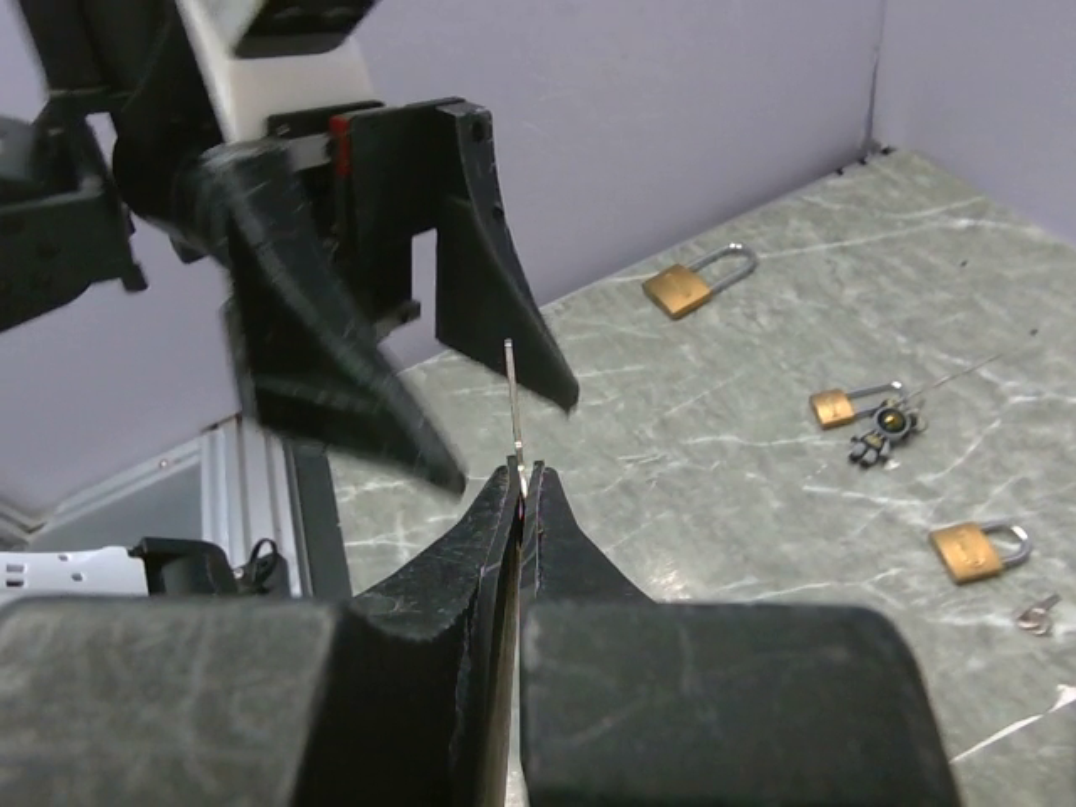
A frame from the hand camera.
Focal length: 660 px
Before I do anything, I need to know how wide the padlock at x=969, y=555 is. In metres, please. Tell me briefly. Best guess: 0.035 m.
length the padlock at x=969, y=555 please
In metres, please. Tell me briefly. 0.064 m or so.
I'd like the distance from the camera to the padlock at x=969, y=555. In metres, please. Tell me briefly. I'd say 0.439 m.
